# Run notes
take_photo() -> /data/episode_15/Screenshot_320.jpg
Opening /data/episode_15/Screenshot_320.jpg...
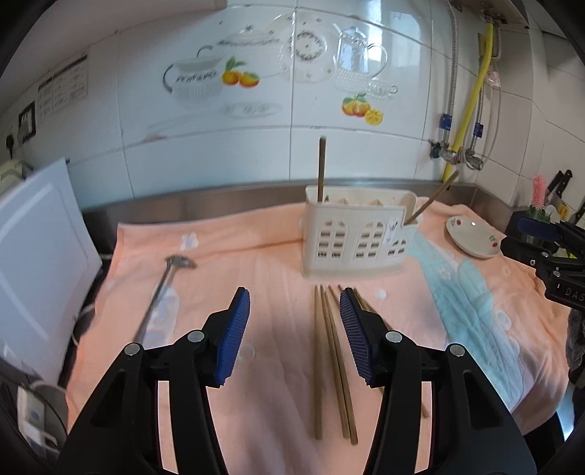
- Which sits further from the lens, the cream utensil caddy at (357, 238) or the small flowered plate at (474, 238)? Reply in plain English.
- Between the cream utensil caddy at (357, 238) and the small flowered plate at (474, 238), the one that lies farther from the camera is the small flowered plate.
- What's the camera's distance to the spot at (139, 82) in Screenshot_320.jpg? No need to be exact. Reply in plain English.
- Seen from the camera, the spot at (139, 82) in Screenshot_320.jpg lies at a depth of 0.25 m.
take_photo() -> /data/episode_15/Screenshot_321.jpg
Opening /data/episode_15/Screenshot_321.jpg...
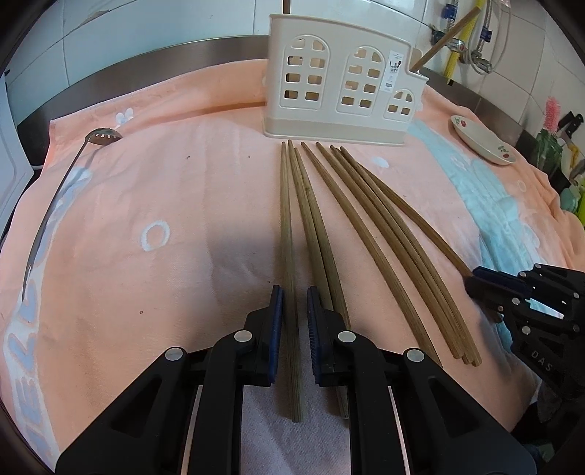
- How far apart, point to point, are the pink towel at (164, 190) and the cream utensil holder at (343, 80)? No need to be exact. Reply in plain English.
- Straight-line distance, the pink towel at (164, 190) to the cream utensil holder at (343, 80): 0.20 m.
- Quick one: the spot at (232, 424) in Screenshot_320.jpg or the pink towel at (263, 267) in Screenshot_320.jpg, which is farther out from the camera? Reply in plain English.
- Between the pink towel at (263, 267) in Screenshot_320.jpg and the spot at (232, 424) in Screenshot_320.jpg, the greater distance from the camera belongs to the pink towel at (263, 267) in Screenshot_320.jpg.
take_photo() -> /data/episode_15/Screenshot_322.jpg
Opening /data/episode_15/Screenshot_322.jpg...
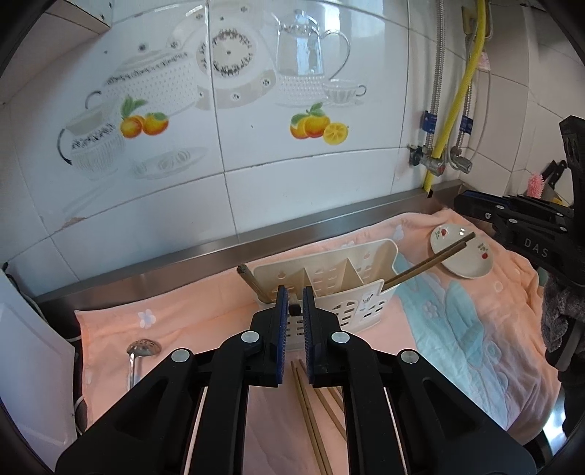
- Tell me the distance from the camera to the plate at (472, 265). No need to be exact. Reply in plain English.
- Seen from the camera, the plate at (472, 265) lies at a depth of 0.41 m.
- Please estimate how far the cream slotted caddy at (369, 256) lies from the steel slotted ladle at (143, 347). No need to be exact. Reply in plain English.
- Between the cream slotted caddy at (369, 256) and the steel slotted ladle at (143, 347), the distance is 0.38 m.
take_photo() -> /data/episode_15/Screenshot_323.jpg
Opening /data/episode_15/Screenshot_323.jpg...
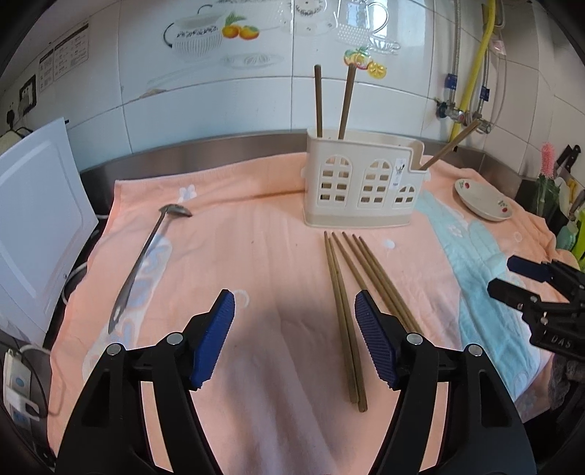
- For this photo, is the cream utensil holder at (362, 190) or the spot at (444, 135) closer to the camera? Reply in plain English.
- Between the cream utensil holder at (362, 190) and the spot at (444, 135), the lens is nearest to the cream utensil holder at (362, 190).
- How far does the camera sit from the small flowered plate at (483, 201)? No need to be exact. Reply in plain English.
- The camera sees the small flowered plate at (483, 201) at a depth of 0.44 m.
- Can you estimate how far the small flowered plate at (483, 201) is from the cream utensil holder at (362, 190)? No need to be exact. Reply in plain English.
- A string stretched from the cream utensil holder at (362, 190) to the small flowered plate at (483, 201) would measure 0.43 m.
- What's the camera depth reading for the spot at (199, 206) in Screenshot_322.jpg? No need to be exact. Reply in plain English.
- The spot at (199, 206) in Screenshot_322.jpg is at a depth of 0.30 m.
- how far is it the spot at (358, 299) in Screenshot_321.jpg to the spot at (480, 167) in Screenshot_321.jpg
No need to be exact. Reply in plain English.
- The vector from the spot at (358, 299) in Screenshot_321.jpg to the spot at (480, 167) in Screenshot_321.jpg has a length of 0.37 m.
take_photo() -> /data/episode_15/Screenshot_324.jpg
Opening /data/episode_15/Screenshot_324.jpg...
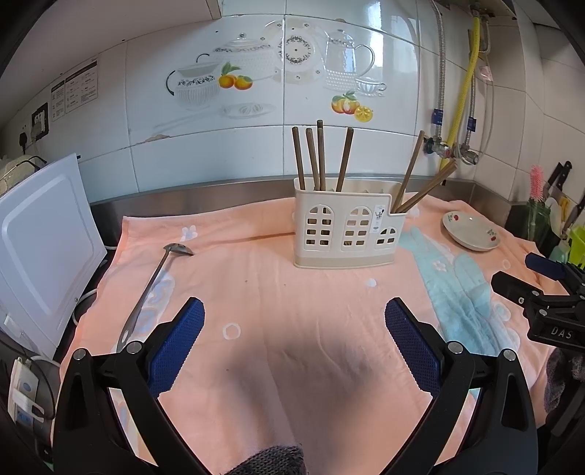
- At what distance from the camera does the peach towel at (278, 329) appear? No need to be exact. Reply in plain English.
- In this image, the depth of the peach towel at (278, 329) is roughly 0.28 m.
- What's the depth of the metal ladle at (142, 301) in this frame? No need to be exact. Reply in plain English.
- The distance between the lens and the metal ladle at (142, 301) is 0.28 m.
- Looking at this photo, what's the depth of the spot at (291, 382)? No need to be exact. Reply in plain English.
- Seen from the camera, the spot at (291, 382) lies at a depth of 0.21 m.
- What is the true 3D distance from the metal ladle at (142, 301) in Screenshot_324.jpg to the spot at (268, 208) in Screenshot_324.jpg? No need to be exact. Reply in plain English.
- The real-world distance between the metal ladle at (142, 301) in Screenshot_324.jpg and the spot at (268, 208) in Screenshot_324.jpg is approximately 0.29 m.
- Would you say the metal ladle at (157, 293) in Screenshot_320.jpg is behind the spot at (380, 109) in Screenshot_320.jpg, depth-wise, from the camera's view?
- no
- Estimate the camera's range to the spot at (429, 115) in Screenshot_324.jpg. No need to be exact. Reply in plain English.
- In camera coordinates, the spot at (429, 115) in Screenshot_324.jpg has a depth of 0.44 m.
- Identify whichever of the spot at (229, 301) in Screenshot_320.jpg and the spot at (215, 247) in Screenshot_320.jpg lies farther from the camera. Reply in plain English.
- Out of the spot at (229, 301) in Screenshot_320.jpg and the spot at (215, 247) in Screenshot_320.jpg, the one further from the camera is the spot at (215, 247) in Screenshot_320.jpg.
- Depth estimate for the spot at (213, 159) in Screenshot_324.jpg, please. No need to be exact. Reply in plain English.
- Seen from the camera, the spot at (213, 159) in Screenshot_324.jpg lies at a depth of 0.41 m.
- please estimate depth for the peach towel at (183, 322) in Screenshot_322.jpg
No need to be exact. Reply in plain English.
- Judging by eye, the peach towel at (183, 322) in Screenshot_322.jpg is 0.33 m from the camera.
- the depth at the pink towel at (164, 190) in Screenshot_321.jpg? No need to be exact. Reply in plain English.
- The pink towel at (164, 190) in Screenshot_321.jpg sits 0.17 m from the camera.
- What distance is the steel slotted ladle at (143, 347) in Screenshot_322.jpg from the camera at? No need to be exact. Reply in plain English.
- Along the camera's viewing axis, the steel slotted ladle at (143, 347) in Screenshot_322.jpg is 0.27 m out.
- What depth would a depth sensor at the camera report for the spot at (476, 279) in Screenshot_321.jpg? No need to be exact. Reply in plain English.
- Relative to the camera, the spot at (476, 279) in Screenshot_321.jpg sits at a depth of 0.13 m.
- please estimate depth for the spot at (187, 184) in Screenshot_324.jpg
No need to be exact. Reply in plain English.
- The camera is separated from the spot at (187, 184) in Screenshot_324.jpg by 0.43 m.
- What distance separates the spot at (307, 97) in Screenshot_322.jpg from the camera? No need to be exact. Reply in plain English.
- The spot at (307, 97) in Screenshot_322.jpg sits 0.27 m from the camera.
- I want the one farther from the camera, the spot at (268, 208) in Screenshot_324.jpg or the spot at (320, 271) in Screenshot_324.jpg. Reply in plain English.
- For the spot at (268, 208) in Screenshot_324.jpg versus the spot at (320, 271) in Screenshot_324.jpg, the deeper object is the spot at (268, 208) in Screenshot_324.jpg.
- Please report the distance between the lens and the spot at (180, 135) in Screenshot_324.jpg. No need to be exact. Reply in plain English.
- The distance between the lens and the spot at (180, 135) in Screenshot_324.jpg is 0.37 m.
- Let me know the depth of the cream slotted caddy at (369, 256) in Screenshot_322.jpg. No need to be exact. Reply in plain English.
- The depth of the cream slotted caddy at (369, 256) in Screenshot_322.jpg is 0.31 m.
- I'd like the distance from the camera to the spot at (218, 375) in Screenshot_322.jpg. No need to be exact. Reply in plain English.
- The distance between the camera and the spot at (218, 375) in Screenshot_322.jpg comes out to 0.06 m.
